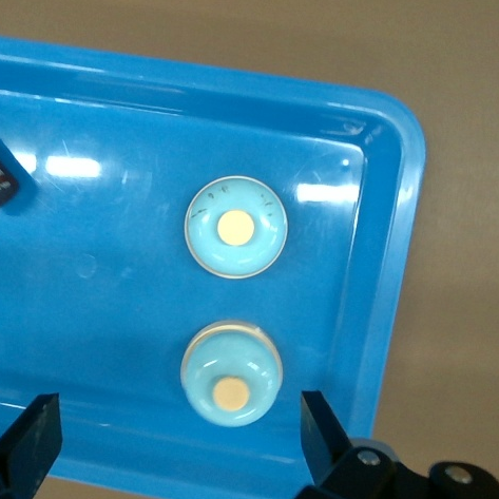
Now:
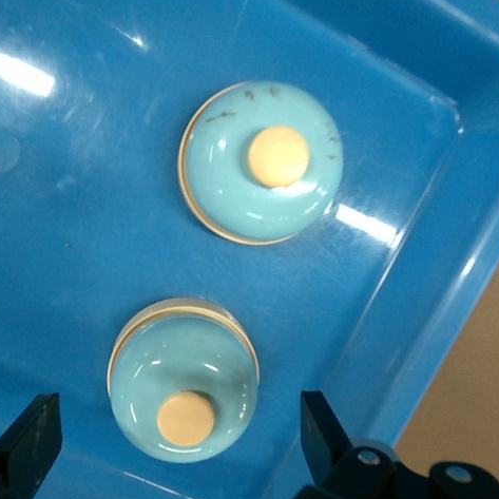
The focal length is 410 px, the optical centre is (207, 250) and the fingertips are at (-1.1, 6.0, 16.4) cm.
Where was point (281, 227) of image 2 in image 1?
[261, 260]
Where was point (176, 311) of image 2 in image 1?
[213, 331]
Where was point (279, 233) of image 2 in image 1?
[262, 264]
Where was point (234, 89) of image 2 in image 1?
[204, 190]
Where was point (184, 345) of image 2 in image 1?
[220, 350]
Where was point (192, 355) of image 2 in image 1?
[226, 355]
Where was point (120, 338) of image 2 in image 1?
[184, 356]
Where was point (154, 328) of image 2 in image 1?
[201, 345]
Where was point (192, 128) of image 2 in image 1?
[188, 220]
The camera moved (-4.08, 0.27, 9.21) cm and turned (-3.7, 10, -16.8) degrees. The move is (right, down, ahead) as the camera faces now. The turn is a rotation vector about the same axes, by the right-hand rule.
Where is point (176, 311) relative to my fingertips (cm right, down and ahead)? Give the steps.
In image 1: (213, 331)
Lens distortion: small
Without the rotation = (213, 331) rotated by (3.7, -10, 16.8) degrees = (122, 293)
Shift in x = 122 − 176 = -54 px
Pixels from centre = 122 − 207 = -85 px
Depth = (focal length × move right − pixels from centre × move ahead) ÷ shift = (410 × (-4.08) − (-85) × 9.21) ÷ (-54) = (-1672.8 − (-782.85)) ÷ (-54) = -889.95 ÷ (-54) = 16.5 cm
Right of the camera = (x − centre x) × depth ÷ focal length = (176 − 207) × 16.5 ÷ 410 = -1.2 cm
Down from the camera = (y − centre y) × depth ÷ focal length = (311 − 250) × 16.5 ÷ 410 = 2.5 cm
Offset = (right, down, depth) − fingertips = (-1.2, 2.5, 16.5) − (-1.1, 6.0, 16.4) = (-0.1, -3.5, 0.1) cm
Is that point where the fingertips would close? no
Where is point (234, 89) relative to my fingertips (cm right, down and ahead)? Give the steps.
In image 1: (204, 190)
Lens distortion: small
Without the rotation = (204, 190) rotated by (3.7, -10, 16.8) degrees = (154, 153)
Shift in x = 154 − 234 = -80 px
Pixels from centre = 154 − 207 = -53 px
Depth = (focal length × move right − pixels from centre × move ahead) ÷ shift = (410 × (-4.08) − (-53) × 9.21) ÷ (-80) = (-1672.8 − (-488.13)) ÷ (-80) = -1184.67 ÷ (-80) = 14.8 cm
Right of the camera = (x − centre x) × depth ÷ focal length = (234 − 207) × 14.8 ÷ 410 = 1.0 cm
Down from the camera = (y − centre y) × depth ÷ focal length = (89 − 250) × 14.8 ÷ 410 = -5.8 cm
Offset = (right, down, depth) − fingertips = (1.0, -5.8, 14.8) − (-1.1, 6.0, 16.4) = (2.1, -11.8, -1.6) cm
Is that point where the fingertips would close? no
